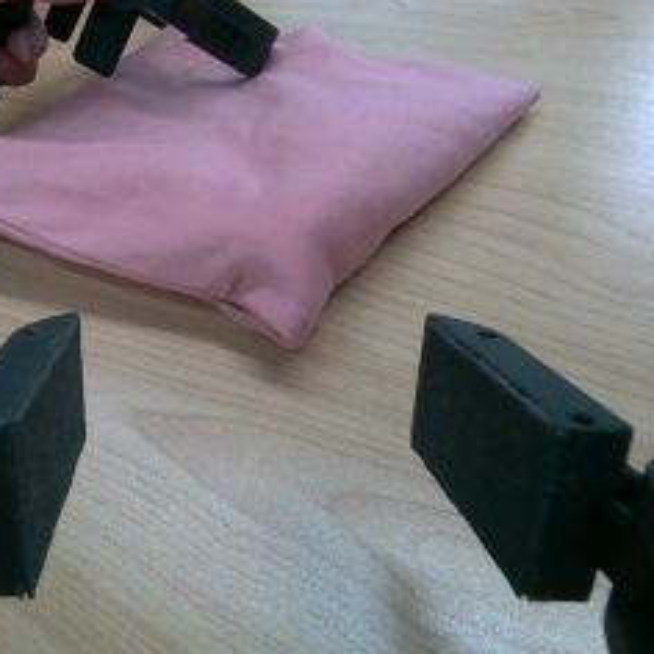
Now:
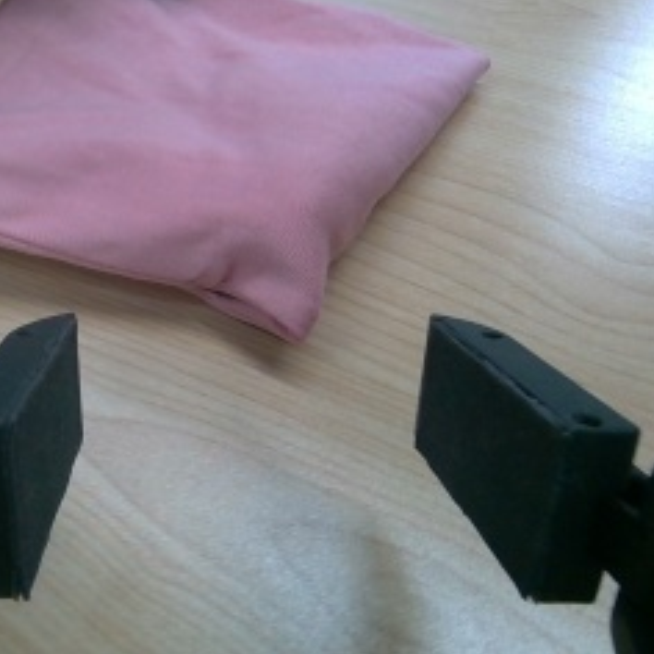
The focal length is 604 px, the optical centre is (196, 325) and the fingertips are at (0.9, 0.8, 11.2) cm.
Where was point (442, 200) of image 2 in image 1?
[473, 203]
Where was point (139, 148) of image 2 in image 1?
[174, 177]
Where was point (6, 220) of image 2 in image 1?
[59, 233]
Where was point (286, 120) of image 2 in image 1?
[307, 153]
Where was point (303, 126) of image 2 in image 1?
[320, 157]
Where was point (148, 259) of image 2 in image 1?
[168, 269]
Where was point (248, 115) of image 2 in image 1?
[276, 149]
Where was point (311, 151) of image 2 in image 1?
[321, 178]
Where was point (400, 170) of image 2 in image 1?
[425, 188]
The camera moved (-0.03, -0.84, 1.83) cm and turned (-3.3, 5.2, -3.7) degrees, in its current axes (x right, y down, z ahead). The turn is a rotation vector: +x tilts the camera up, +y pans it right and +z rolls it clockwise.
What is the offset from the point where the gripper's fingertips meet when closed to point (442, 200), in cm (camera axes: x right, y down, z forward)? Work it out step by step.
Same point in image 1: (473, 203)
Lens distortion: small
Corrected for the turn = (473, 203) rotated by (3.3, -5.2, 3.7) degrees = (420, 188)
Parallax in x = 420 - 442 = -22 px
Pixels from centre = 420 - 196 = 224 px
Depth = (focal length · move right - pixels from centre · move ahead) / parallax = (604 · (-0.03) - 224 · 1.83) / (-22) = (-18.12 - 409.92) / (-22) = -428.04 / (-22) = 19.5 cm
Right of the camera = (x - centre x) · depth / focal length = (442 - 196) · 19.5 / 604 = 7.9 cm
Down from the camera = (y - centre y) · depth / focal length = (200 - 325) · 19.5 / 604 = -4.0 cm
Offset = (right, down, depth) - fingertips = (7.9, -4.0, 19.5) - (0.9, 0.8, 11.2) = (7.0, -4.8, 8.3) cm
Between the fingers? no
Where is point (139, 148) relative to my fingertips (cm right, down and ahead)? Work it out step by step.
Same point in image 1: (174, 177)
Lens distortion: too large to triangulate
Depth by eye ≈ 16.3 cm
Right of the camera = (x - centre x) · depth / focal length = (139 - 196) · 16.3 / 604 = -1.5 cm
Down from the camera = (y - centre y) · depth / focal length = (148 - 325) · 16.3 / 604 = -4.8 cm
Offset = (right, down, depth) - fingertips = (-1.5, -4.8, 16.3) - (0.9, 0.8, 11.2) = (-2.4, -5.6, 5.1) cm
Between the fingers? no
